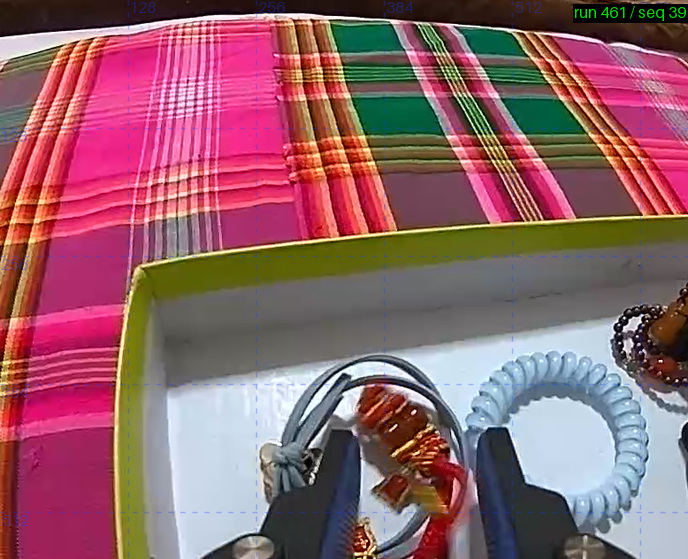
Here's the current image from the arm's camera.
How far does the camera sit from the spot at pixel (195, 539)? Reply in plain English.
In camera coordinates, the spot at pixel (195, 539) has a depth of 12.0 centimeters.
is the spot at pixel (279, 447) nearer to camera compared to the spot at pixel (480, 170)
Yes
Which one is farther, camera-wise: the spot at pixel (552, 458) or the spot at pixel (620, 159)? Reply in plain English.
As for the spot at pixel (552, 458) and the spot at pixel (620, 159), the farther away is the spot at pixel (620, 159).
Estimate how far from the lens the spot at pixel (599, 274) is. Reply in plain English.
Along the camera's viewing axis, the spot at pixel (599, 274) is 16.8 centimeters out.
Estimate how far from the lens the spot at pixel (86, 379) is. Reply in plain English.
Relative to the camera, the spot at pixel (86, 379) sits at a depth of 14.6 centimeters.
